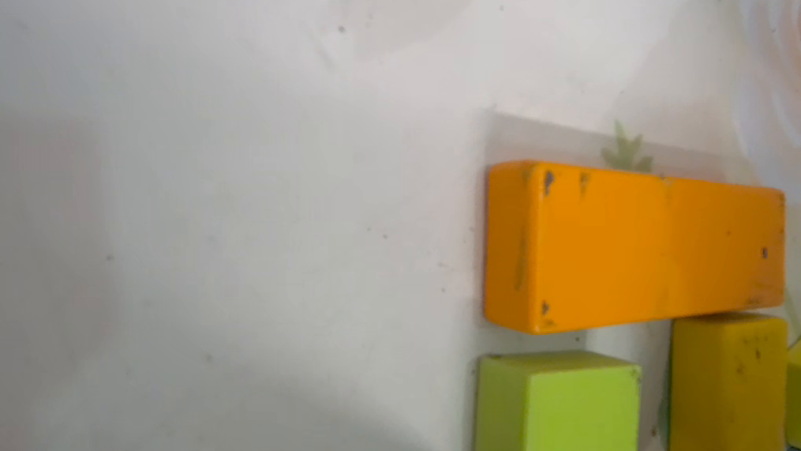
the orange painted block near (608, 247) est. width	0.027 m
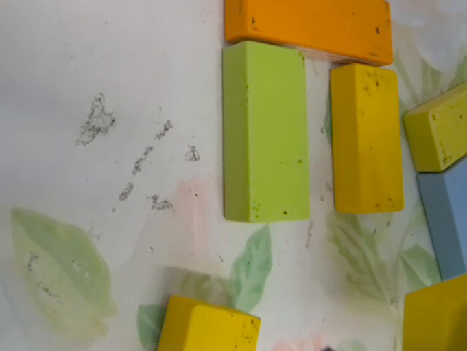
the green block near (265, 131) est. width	0.032 m
